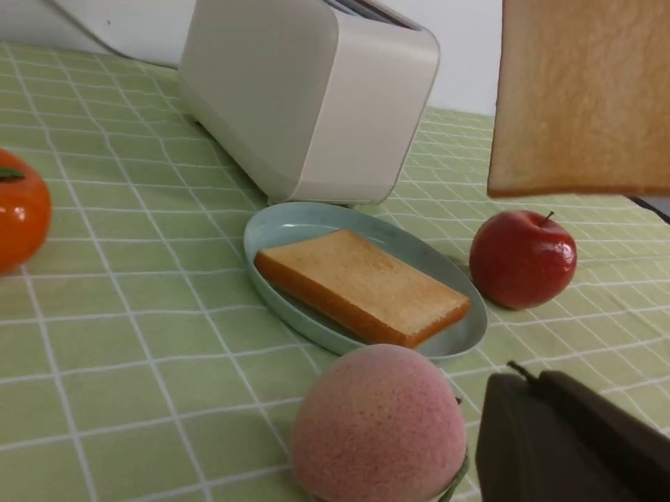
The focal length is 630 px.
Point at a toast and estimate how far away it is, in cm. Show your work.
Position in the image: (388, 302)
Edge pixels: (285, 244), (438, 331)
Span in pixels = √((438 − 285)² + (331 − 244)²) = 176 px
Real span ≈ 11.7 cm
Depth = focal length × real span ÷ span in pixels = 630 × 11.7 ÷ 176 = 41.9 cm
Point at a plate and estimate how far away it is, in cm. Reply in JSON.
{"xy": [292, 222], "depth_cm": 51.1}
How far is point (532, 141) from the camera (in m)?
0.333
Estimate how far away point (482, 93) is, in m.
1.096
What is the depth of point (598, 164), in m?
0.320
